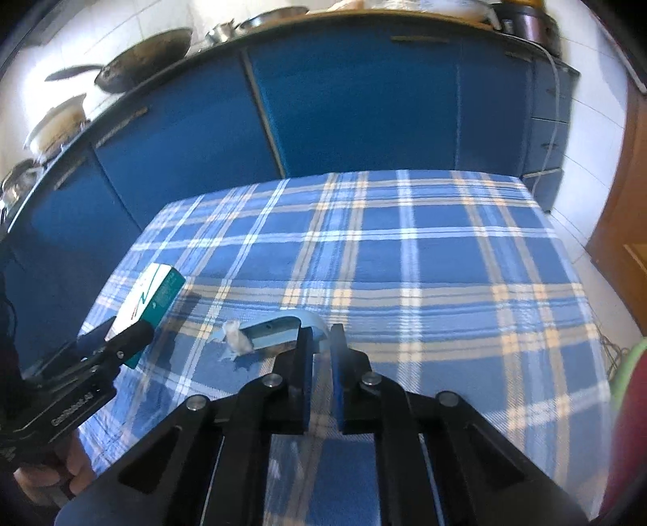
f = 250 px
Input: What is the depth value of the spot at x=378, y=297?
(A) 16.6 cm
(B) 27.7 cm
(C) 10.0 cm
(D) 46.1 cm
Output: A
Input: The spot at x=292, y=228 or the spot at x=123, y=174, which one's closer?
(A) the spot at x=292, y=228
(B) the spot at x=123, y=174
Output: A
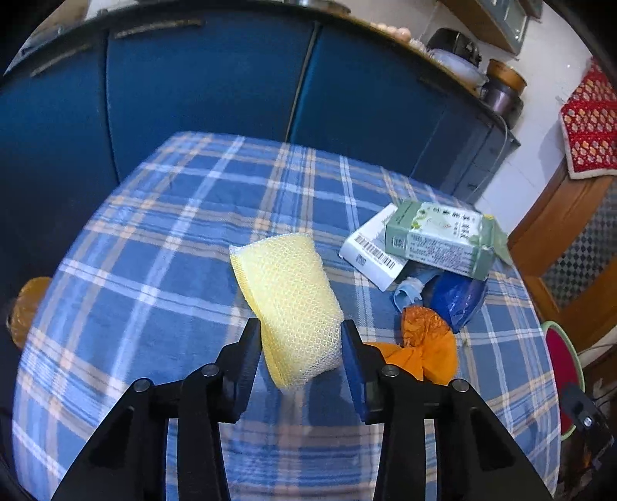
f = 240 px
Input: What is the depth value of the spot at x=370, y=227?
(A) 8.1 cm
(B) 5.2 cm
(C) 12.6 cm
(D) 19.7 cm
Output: D
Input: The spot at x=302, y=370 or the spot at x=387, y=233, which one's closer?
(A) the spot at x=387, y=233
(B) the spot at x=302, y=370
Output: B
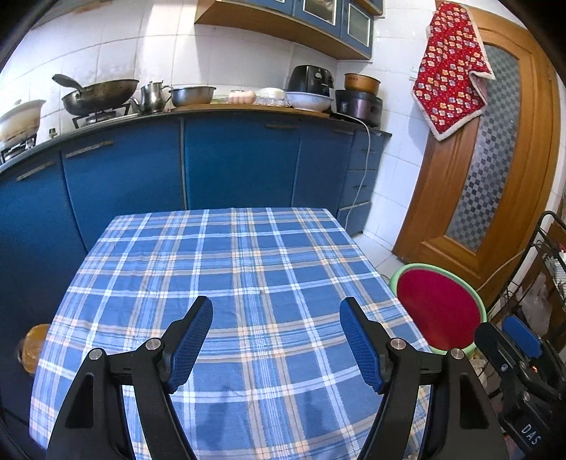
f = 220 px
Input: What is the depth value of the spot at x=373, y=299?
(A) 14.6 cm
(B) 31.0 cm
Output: B
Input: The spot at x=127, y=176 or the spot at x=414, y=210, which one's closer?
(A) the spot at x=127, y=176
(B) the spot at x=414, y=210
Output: A
